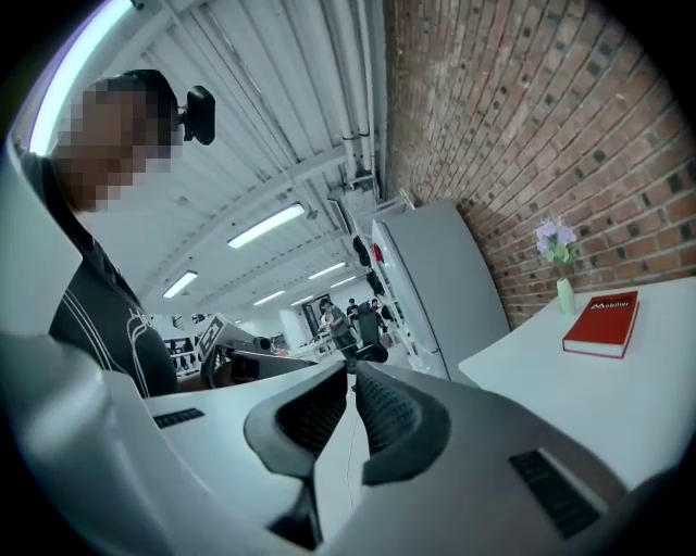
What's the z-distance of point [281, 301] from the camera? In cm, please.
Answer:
About 392.1 centimetres.
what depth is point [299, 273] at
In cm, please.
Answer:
I'd say 395.1 centimetres.
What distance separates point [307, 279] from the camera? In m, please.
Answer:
The depth is 3.990 metres.
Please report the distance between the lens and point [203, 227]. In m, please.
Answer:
It's 1.908 metres away.
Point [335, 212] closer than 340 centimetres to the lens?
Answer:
Yes.
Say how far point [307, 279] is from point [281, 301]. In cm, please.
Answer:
About 87.0 centimetres apart.
